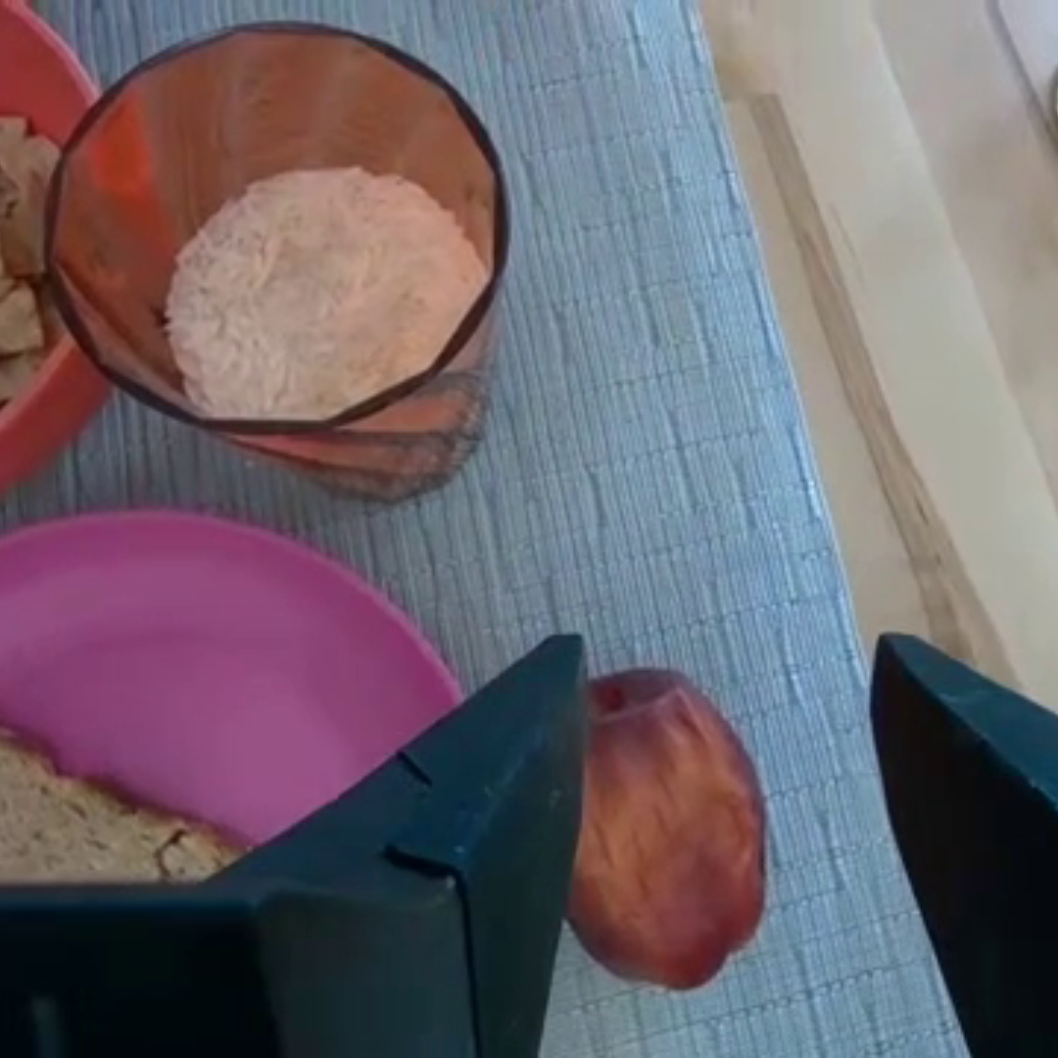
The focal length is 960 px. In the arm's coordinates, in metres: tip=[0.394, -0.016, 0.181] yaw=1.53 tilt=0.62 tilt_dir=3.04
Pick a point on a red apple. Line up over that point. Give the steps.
Red apple: pixel (668, 824)
Going straight down, the gripper lands at: (681, 748)
Gap right in the picture ≈ -0.003 m
Gap up in the picture ≈ -0.018 m
Picture right, in the arm's axes = (cos(yaw), sin(yaw)) = (cos(1.53), sin(1.53)) = (0.041, 0.999)
Picture up, in the arm's axes = (-sin(yaw), cos(yaw)) = (-0.999, 0.041)
Move = gap right × picture right + gap up × picture up = -0.003 × (0.041, 0.999) + (-0.018) × (-0.999, 0.041) = (0.018, -0.004) m
New position = tip + move = (0.394, -0.016) + (0.018, -0.004) = (0.412, -0.020) m
Length of the move = √(0.018² + (-0.004)²) = 0.018 m
Lined up to begin with (within 0.02 m)? 0.018 < 0.02, so yes
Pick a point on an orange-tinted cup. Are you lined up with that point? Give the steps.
Orange-tinted cup: pixel (277, 251)
Going straight down, the gripper lands at: (681, 748)
Gap right in the picture ≈ -0.097 m
Gap up in the picture ≈ 0.111 m
Picture right, in the arm's axes = (cos(yaw), sin(yaw)) = (cos(1.53), sin(1.53)) = (0.041, 0.999)
Picture up, in the arm's axes = (-sin(yaw), cos(yaw)) = (-0.999, 0.041)
Move = gap right × picture right + gap up × picture up = -0.097 × (0.041, 0.999) + 0.111 × (-0.999, 0.041) = (-0.115, -0.092) m
New position = tip + move = (0.394, -0.016) + (-0.115, -0.092) = (0.279, -0.108) m
Length of the move = √((-0.115)² + (-0.092)²) = 0.147 m
Lined up (within 0.02 m)? 0.147 ≥ 0.02, so no
